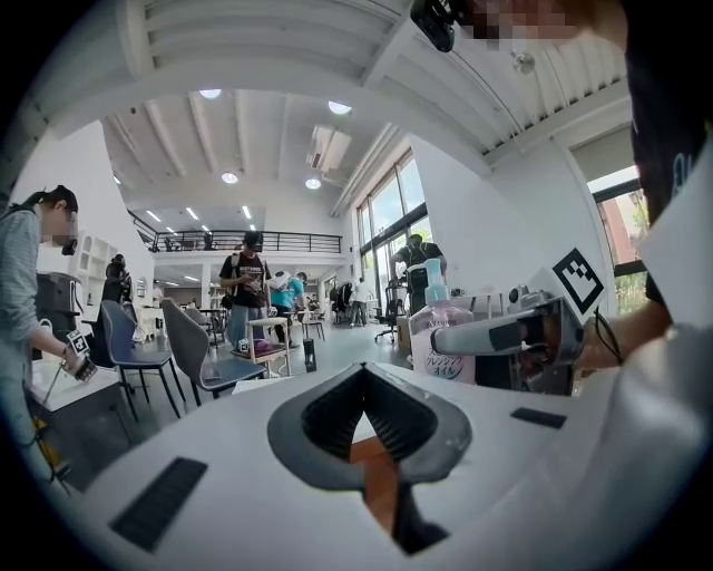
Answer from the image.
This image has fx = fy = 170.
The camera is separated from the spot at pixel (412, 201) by 3.68 m.
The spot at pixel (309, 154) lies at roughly 4.22 m from the camera.
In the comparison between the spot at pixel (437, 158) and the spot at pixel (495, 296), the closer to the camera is the spot at pixel (495, 296).
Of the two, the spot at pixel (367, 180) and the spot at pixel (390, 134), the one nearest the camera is the spot at pixel (390, 134).
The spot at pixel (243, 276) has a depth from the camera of 1.33 m.
